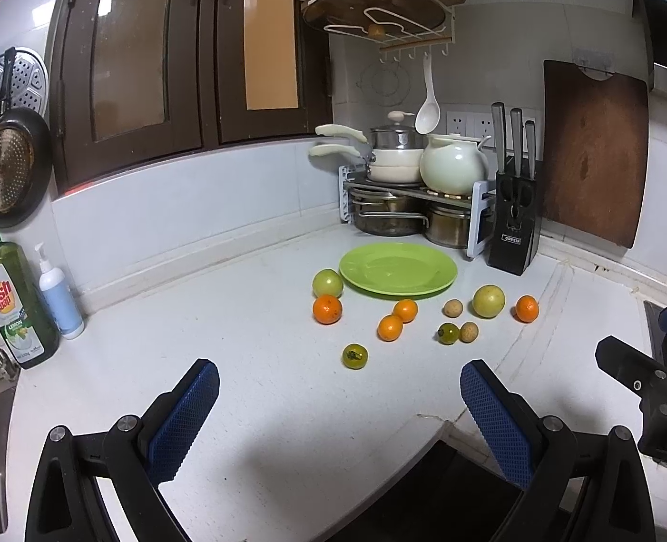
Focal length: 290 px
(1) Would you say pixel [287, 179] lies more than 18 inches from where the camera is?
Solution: Yes
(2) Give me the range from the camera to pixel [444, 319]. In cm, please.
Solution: 41 centimetres
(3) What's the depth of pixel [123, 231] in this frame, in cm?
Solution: 48 centimetres
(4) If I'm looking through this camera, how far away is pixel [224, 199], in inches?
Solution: 24 inches
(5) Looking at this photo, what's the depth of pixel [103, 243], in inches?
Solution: 18 inches
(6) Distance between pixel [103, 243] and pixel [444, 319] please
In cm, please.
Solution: 64 centimetres
